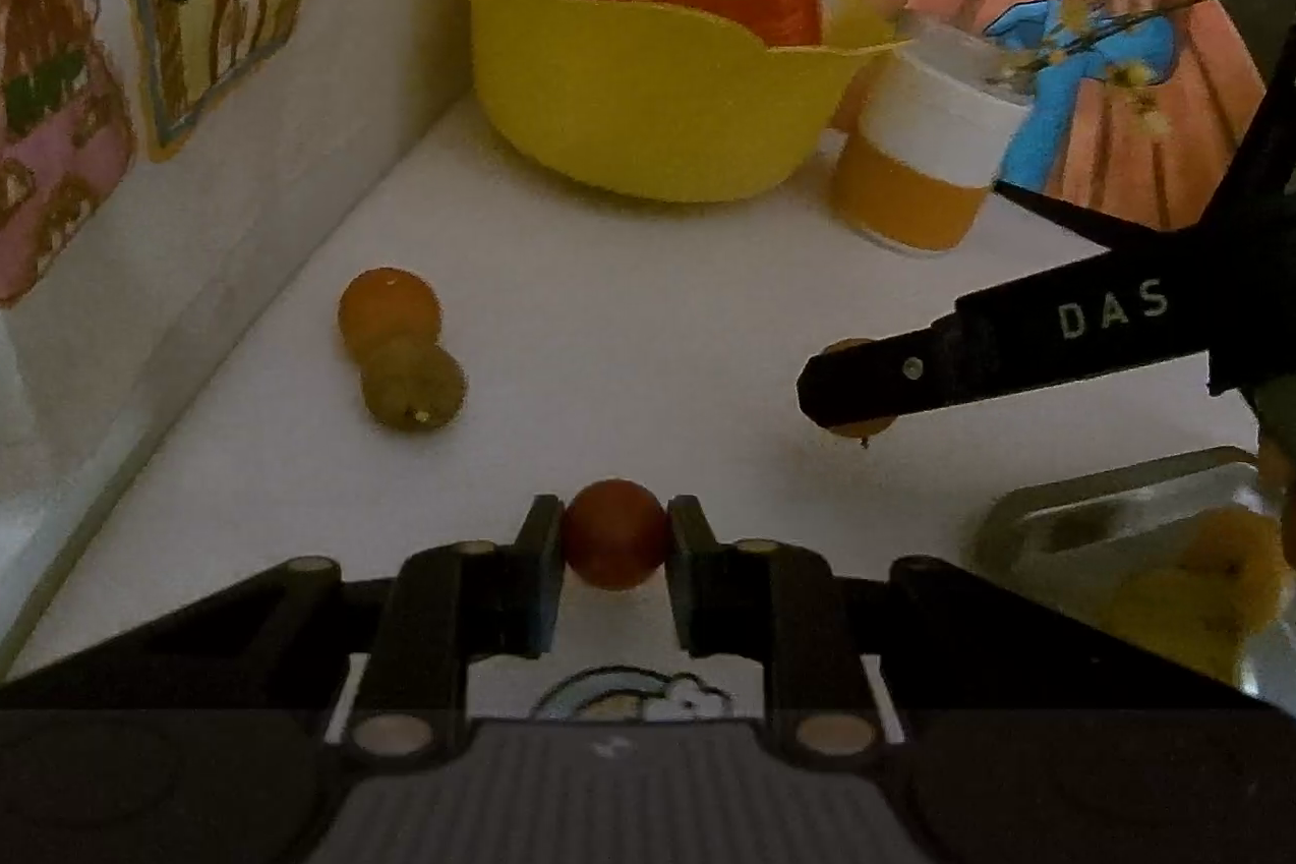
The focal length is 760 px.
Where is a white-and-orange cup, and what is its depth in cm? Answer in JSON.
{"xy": [921, 161], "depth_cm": 32.6}
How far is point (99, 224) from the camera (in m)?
0.124
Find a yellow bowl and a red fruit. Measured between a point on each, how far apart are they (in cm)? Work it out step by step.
Yellow bowl: at (655, 102), depth: about 26.9 cm
Red fruit: at (615, 524), depth: about 14.5 cm
Difference in the image plane: about 12.3 cm
Depth difference = 26.9 - 14.5 = 12.4 cm
Straight-line distance = sqrt(difference in the image plane^2 + depth difference^2) = sqrt(12.3^2 + 12.4^2) = 17.5 cm
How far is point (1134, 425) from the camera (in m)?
0.285
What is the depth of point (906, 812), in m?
0.047
